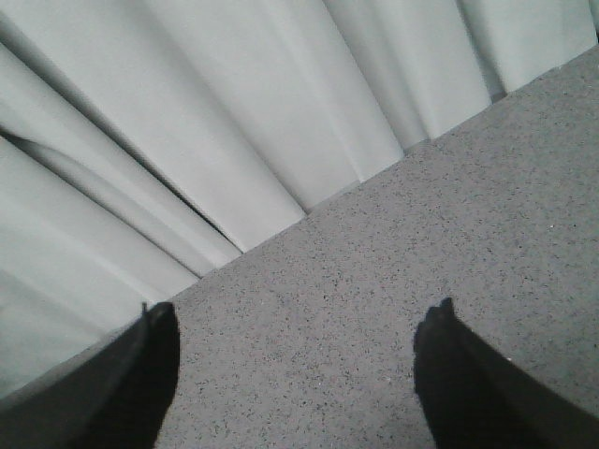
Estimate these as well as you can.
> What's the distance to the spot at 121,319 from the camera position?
660 mm
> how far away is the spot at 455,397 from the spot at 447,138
564 mm
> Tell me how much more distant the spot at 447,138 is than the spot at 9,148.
155 mm
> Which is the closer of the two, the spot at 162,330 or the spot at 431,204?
the spot at 162,330
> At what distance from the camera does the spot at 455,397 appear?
89 mm
